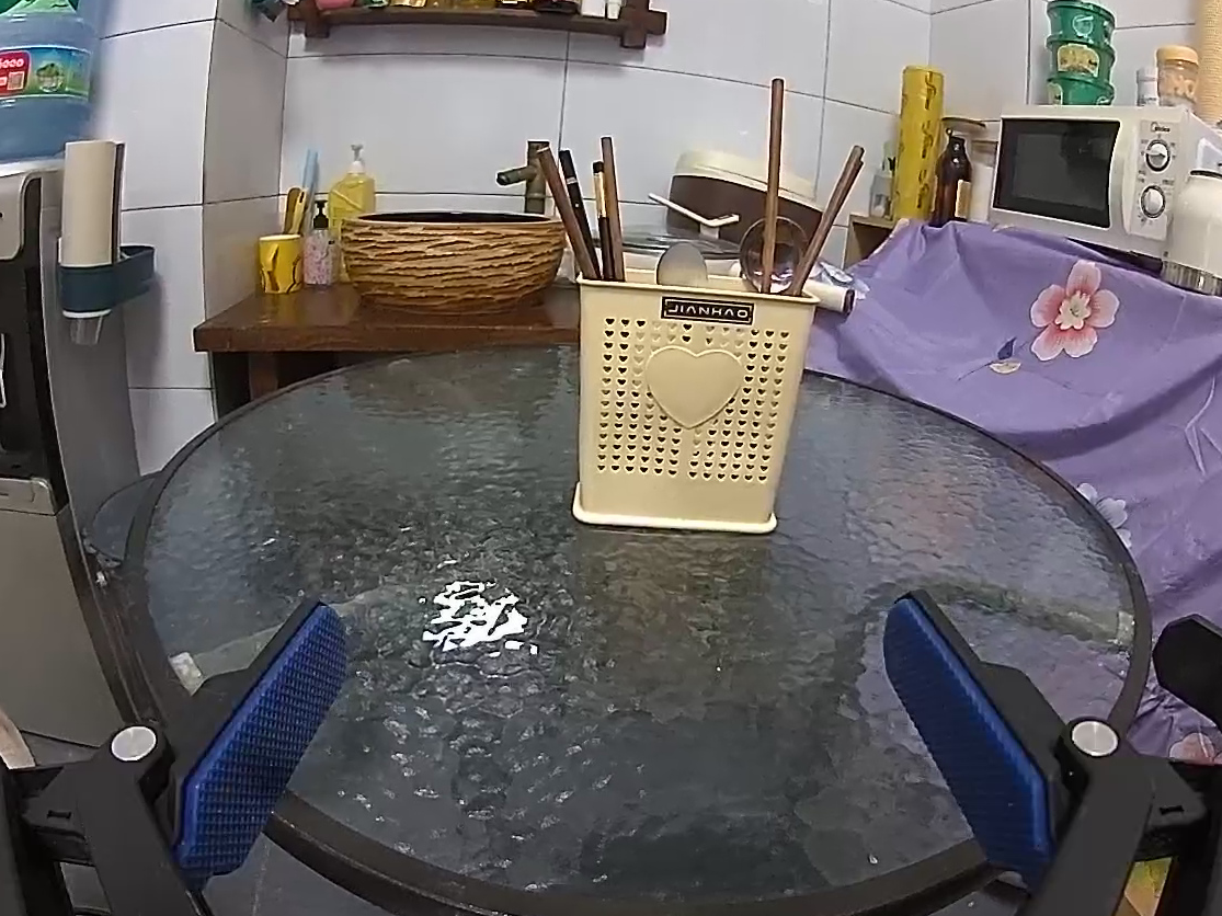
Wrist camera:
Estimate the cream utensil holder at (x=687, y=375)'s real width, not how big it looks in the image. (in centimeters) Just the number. 13.2
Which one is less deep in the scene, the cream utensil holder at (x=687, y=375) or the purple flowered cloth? cream utensil holder
